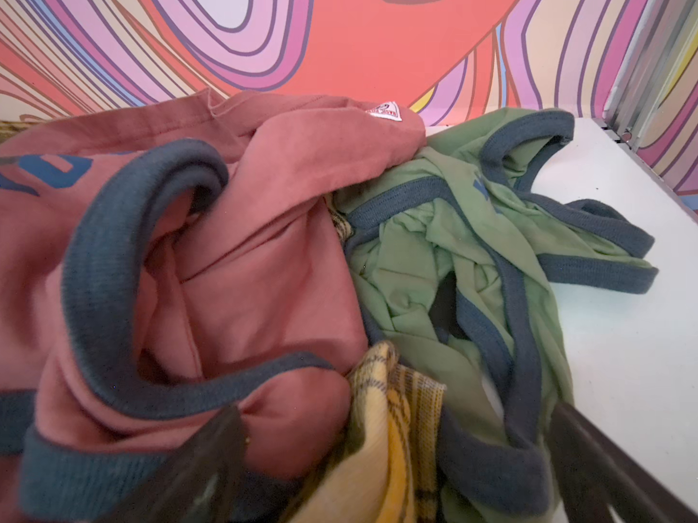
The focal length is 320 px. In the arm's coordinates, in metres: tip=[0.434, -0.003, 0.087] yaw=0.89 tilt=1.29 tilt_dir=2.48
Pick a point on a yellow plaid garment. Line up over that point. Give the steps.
Yellow plaid garment: pixel (372, 482)
Spot straight below the gripper: (389, 441)
Gap right in the picture ≈ -0.005 m
Gap up in the picture ≈ -0.010 m
Picture right, in the arm's axes = (cos(yaw), sin(yaw)) = (cos(0.89), sin(0.89)) = (0.629, 0.777)
Picture up, in the arm's axes = (-sin(yaw), cos(yaw)) = (-0.777, 0.629)
Move = gap right × picture right + gap up × picture up = -0.005 × (0.629, 0.777) + (-0.010) × (-0.777, 0.629) = (0.005, -0.010) m
Goal = tip + move = (0.434, -0.003) + (0.005, -0.010) = (0.439, -0.013) m
Distance to move = √(0.005² + (-0.010)²) = 0.011 m
Lined up to begin with (within 0.02 m)? 0.011 < 0.02, so yes
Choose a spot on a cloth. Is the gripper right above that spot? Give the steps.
Cloth: pixel (193, 304)
Spot straight below the gripper: (389, 441)
Gap right in the picture ≈ -0.075 m
Gap up in the picture ≈ 0.042 m
Picture right, in the arm's axes = (cos(yaw), sin(yaw)) = (cos(0.89), sin(0.89)) = (0.629, 0.777)
Picture up, in the arm's axes = (-sin(yaw), cos(yaw)) = (-0.777, 0.629)
Move = gap right × picture right + gap up × picture up = -0.075 × (0.629, 0.777) + 0.042 × (-0.777, 0.629) = (-0.080, -0.032) m
Goal = tip + move = (0.434, -0.003) + (-0.080, -0.032) = (0.354, -0.035) m
Distance to move = √((-0.080)² + (-0.032)²) = 0.086 m
Lined up (within 0.02 m)? 0.086 ≥ 0.02, so no
